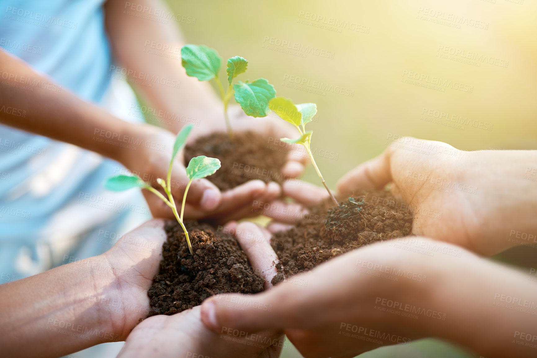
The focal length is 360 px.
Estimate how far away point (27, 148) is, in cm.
28.7
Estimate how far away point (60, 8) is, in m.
0.291
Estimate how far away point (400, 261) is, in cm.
16.0
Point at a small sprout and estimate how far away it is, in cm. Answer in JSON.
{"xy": [192, 174], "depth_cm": 19.5}
